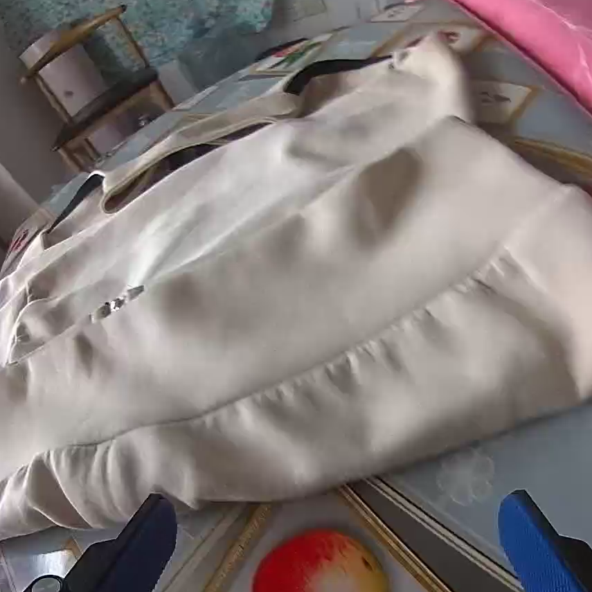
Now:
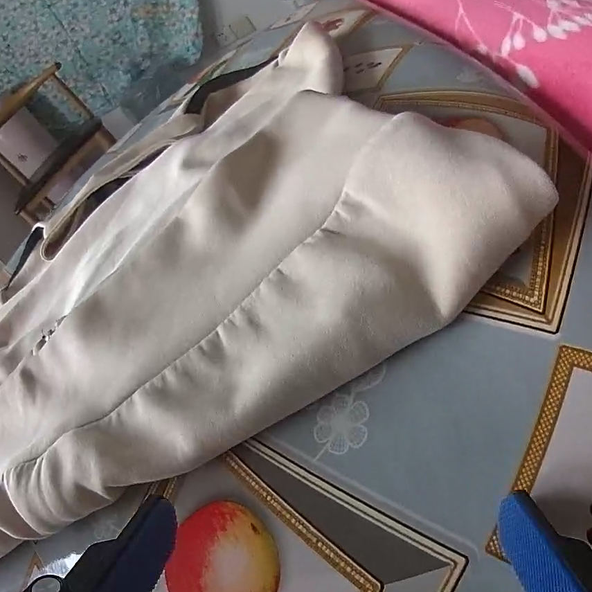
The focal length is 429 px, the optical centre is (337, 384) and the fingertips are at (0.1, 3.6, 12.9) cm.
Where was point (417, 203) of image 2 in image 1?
[579, 286]
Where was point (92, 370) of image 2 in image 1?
[176, 359]
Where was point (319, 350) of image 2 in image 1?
[468, 406]
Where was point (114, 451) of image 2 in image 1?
[212, 461]
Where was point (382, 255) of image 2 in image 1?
[536, 326]
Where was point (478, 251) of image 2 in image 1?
out of view
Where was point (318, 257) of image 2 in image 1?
[472, 309]
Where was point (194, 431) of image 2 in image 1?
[319, 459]
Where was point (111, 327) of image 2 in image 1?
[206, 318]
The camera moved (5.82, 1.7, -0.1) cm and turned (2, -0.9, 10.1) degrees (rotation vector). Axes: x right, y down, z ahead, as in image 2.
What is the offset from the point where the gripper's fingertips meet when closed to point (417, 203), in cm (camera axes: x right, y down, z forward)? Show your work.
In image 1: (579, 286)
Lens distortion: too large to triangulate
Depth: about 14.5 cm
Right of the camera: about 2.9 cm
Down from the camera: about -6.6 cm
From the fingertips = (right, down, depth) - fingertips = (2.9, -6.6, 14.5) - (0.1, 3.6, 12.9) = (2.8, -10.2, 1.6) cm
Between the fingers? no
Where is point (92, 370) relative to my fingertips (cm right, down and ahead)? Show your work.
In image 1: (176, 359)
Lens distortion: too large to triangulate
Depth: about 21.9 cm
Right of the camera: about -14.2 cm
Down from the camera: about -0.8 cm
From the fingertips = (right, down, depth) - fingertips = (-14.2, -0.8, 21.9) - (0.1, 3.6, 12.9) = (-14.3, -4.4, 9.0) cm
Between the fingers? no
